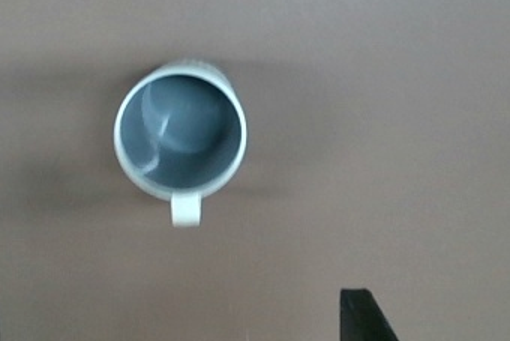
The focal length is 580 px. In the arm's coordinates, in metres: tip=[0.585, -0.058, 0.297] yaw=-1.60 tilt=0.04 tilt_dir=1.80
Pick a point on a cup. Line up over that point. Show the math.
Cup: at (179, 125)
Where the gripper would land: (204, 119)
Error right in the image ~ -0.020 m
Error up in the image ~ -0.006 m
Image right, in the arm's axes = (cos(yaw), sin(yaw)) = (cos(-1.60), sin(-1.60)) = (-0.029, -1.000)
Image up, in the arm's axes = (-sin(yaw), cos(yaw)) = (1.000, -0.029)
Move = error right * image right + error up * image up = -0.020 * (-0.029, -1.000) + (-0.006) * (1.000, -0.029) = (-0.005, 0.020) m
New position = tip + move = (0.585, -0.058) + (-0.005, 0.020) = (0.580, -0.038) m
Length of the move = sqrt((-0.005)**2 + 0.020**2) = 0.021 m
Lined up before moving (within 0.02 m)? 0.021 >= 0.02, so no
